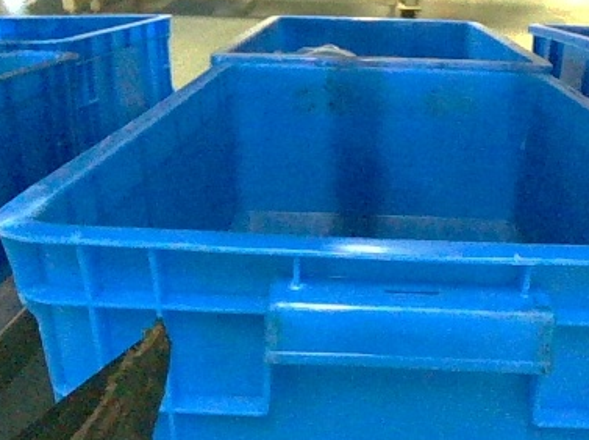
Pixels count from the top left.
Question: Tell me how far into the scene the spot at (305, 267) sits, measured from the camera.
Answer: It's 22.6 centimetres away.

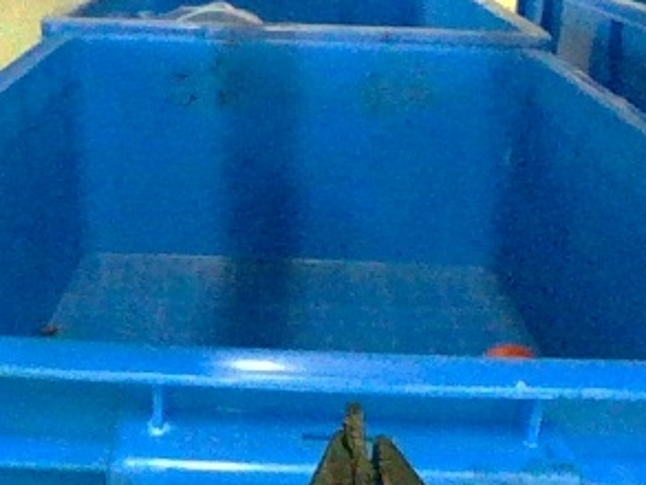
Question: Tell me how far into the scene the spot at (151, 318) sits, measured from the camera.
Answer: It's 54.6 centimetres away.

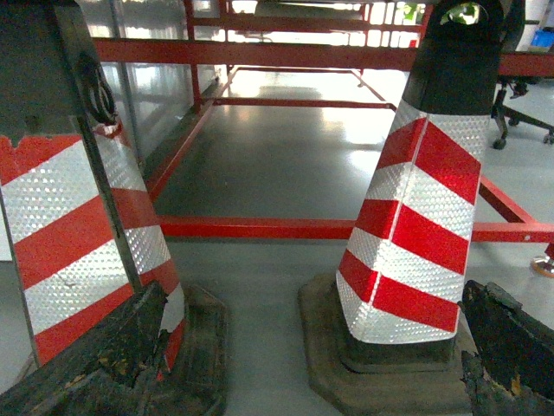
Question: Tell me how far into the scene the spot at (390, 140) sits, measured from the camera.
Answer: It's 56.4 centimetres away.

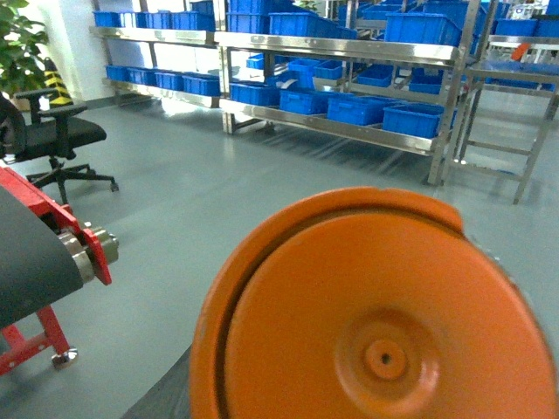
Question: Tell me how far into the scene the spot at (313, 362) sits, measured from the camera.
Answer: It's 10.1 centimetres away.

